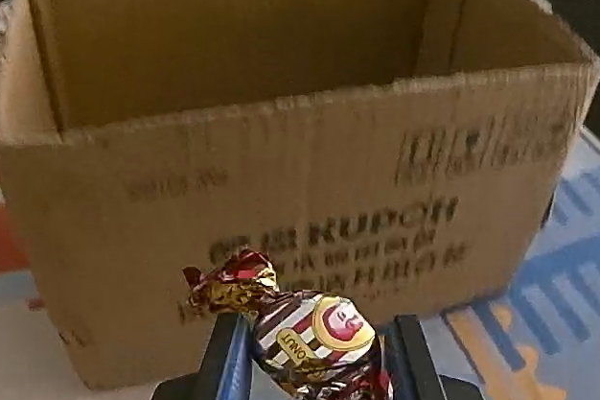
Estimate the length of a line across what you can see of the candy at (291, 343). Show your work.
Actual size ~ 2.1 cm
Endpoints: (273, 380), (318, 292)
Apparent size = sqrt((318 - 273)**2 + (380 - 292)**2) = 99 px
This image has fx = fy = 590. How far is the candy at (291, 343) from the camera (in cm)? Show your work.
Distance from the camera = focal length * actual size / apparent size = 590 * 2.1 / 99 = 12.5 cm
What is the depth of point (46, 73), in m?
0.288
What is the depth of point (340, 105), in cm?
18.6
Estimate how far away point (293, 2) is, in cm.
31.3
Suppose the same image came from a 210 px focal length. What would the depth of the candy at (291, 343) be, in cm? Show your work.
Distance from the camera = focal length * actual size / apparent size = 210 * 2.1 / 99 = 4.5 cm
